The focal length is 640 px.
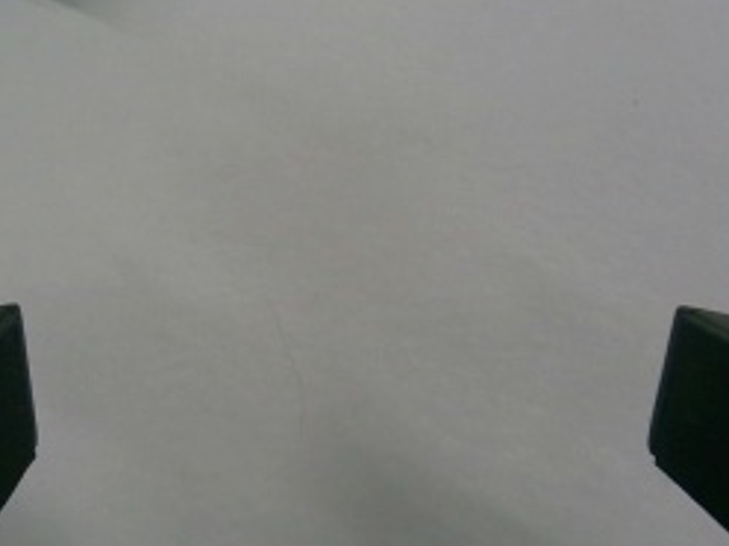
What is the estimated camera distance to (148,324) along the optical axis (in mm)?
158

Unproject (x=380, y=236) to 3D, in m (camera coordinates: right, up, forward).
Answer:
(0.004, 0.010, 0.177)

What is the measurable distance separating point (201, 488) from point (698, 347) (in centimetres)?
10.4

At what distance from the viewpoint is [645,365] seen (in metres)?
0.168

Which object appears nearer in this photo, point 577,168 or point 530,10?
point 577,168

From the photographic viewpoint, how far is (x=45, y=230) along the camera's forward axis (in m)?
0.167

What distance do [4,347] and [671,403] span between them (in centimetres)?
9.2

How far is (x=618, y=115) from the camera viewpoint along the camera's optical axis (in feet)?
0.672

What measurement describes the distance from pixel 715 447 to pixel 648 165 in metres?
0.126

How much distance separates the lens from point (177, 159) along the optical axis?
0.598 feet

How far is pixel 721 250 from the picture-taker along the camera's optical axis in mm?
186

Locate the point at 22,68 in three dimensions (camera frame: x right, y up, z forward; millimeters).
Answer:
(-109, 65, 192)

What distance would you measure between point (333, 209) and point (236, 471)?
2.98 inches

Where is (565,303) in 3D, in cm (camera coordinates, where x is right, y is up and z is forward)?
(5.1, -0.8, 17.4)

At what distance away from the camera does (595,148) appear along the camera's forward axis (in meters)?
0.198

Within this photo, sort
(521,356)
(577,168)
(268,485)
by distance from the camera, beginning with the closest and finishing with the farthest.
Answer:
(268,485), (521,356), (577,168)

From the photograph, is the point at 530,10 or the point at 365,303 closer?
the point at 365,303

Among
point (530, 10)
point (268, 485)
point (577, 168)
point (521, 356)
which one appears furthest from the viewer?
point (530, 10)

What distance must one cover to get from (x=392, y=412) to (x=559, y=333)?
48 millimetres

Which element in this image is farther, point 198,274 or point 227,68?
point 227,68

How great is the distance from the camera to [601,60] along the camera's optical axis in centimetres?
21.5

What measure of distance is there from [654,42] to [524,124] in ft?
0.187

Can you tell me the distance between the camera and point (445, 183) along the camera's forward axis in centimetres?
18.7
